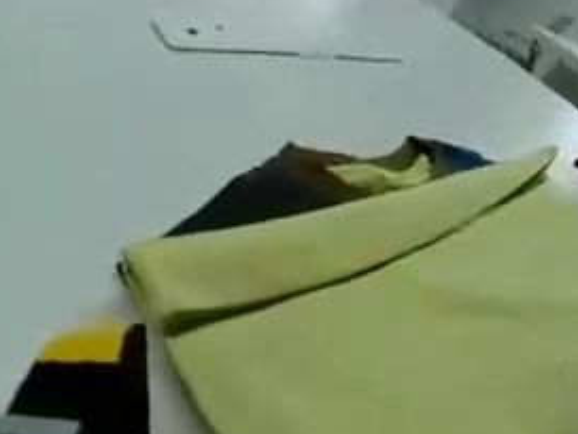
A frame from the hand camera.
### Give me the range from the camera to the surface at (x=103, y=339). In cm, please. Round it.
11 cm.

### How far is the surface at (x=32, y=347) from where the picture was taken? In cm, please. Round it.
14 cm.

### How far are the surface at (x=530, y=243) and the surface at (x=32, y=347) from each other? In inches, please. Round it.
12 in.

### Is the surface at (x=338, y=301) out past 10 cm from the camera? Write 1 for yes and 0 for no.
1

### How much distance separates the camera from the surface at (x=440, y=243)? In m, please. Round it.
0.26 m.

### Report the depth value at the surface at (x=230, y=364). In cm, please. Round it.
16 cm.

